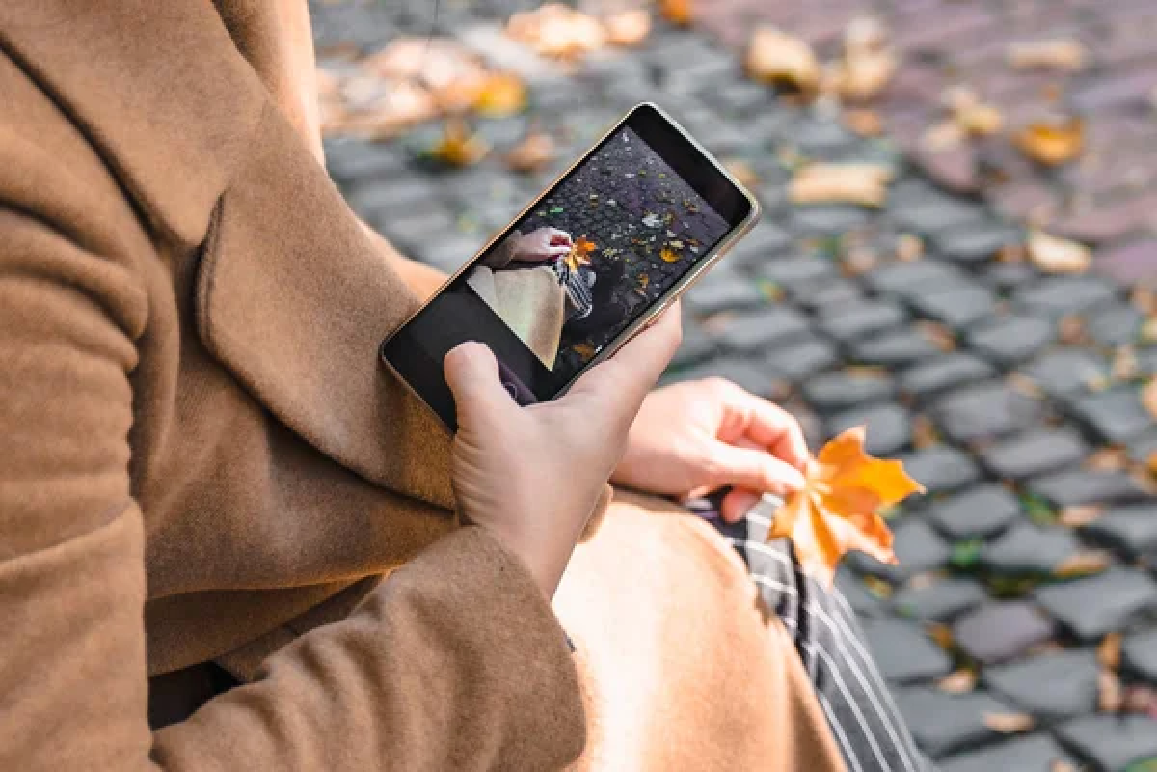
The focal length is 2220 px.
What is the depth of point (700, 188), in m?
0.826
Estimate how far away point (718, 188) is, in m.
0.823
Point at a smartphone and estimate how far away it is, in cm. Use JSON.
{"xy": [579, 263], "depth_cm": 81.8}
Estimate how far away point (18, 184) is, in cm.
62.2
